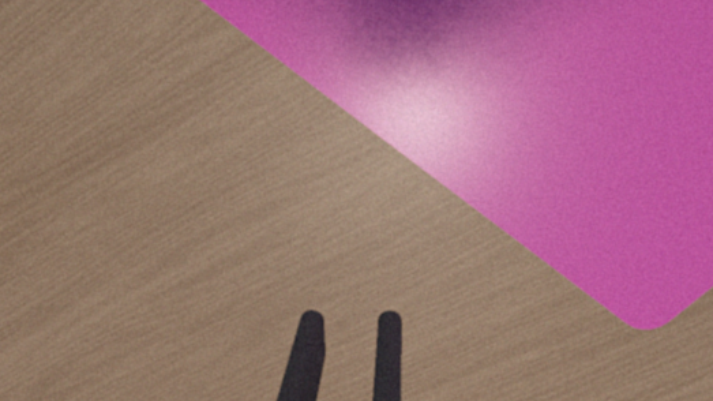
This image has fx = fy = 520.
(1) which direction should the robot hand go, and how much, to face the spot at (644, 81) straight on
(in m)
Solution: 0.101 m to the right, 0.031 m up.
